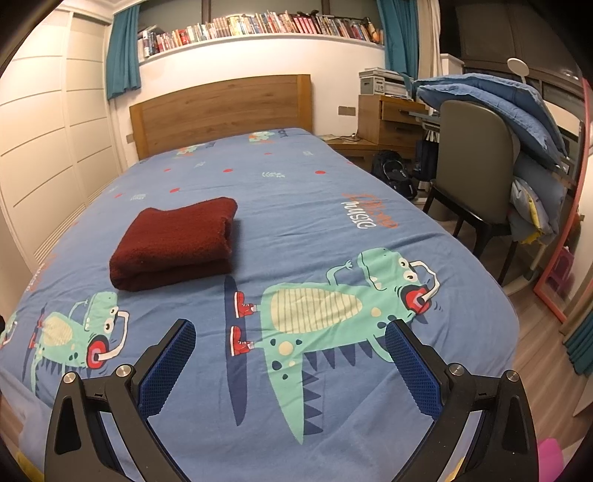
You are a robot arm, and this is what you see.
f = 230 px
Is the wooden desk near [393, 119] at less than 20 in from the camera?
Nope

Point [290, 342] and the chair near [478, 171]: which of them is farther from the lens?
The chair near [478, 171]

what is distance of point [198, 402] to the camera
22.7 cm

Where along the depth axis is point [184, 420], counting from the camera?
20.6 cm

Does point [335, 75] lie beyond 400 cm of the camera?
Nope

